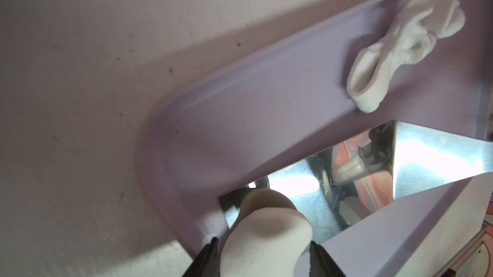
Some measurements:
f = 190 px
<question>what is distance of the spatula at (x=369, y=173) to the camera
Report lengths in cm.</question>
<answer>Looks like 13.6 centimeters.</answer>
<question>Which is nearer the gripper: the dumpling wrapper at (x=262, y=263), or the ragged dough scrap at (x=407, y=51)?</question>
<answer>closer: the dumpling wrapper</answer>
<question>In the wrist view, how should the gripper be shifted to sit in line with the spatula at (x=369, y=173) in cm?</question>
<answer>Jog 7.9 centimeters right and 1.2 centimeters up.</answer>
